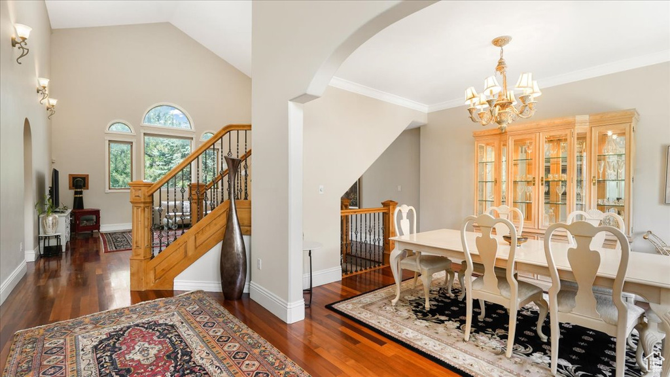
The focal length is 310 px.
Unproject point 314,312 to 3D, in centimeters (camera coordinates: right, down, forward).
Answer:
(-20, 123, 307)

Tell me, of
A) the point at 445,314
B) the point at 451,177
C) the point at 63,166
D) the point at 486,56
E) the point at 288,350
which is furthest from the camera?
the point at 63,166

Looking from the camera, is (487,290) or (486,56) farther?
(486,56)

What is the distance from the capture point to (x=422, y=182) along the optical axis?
579 cm

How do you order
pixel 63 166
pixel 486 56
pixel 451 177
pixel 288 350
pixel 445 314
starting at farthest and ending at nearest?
pixel 63 166 > pixel 451 177 > pixel 486 56 > pixel 445 314 > pixel 288 350

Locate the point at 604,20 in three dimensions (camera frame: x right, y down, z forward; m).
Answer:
(2.43, -1.51, 2.79)

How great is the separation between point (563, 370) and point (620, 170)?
2.68 meters

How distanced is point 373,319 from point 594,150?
130 inches

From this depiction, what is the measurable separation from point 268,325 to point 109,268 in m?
3.26

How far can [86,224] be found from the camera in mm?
7145

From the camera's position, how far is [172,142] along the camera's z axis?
8602mm

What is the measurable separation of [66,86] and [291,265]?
26.0 feet

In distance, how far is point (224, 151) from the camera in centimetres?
905

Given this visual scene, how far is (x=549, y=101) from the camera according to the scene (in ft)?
14.1

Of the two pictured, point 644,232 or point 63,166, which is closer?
point 644,232

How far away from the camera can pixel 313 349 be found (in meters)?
2.37

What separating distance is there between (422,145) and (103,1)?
23.6 ft

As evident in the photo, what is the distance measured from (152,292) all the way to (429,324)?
306cm

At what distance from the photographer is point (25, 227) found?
4816mm

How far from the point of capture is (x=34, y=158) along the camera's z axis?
17.0 feet

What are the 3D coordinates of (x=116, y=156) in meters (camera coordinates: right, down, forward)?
(-5.61, -0.83, 7.96)

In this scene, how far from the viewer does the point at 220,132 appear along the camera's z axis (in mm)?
3775

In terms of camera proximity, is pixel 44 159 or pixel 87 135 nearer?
pixel 44 159
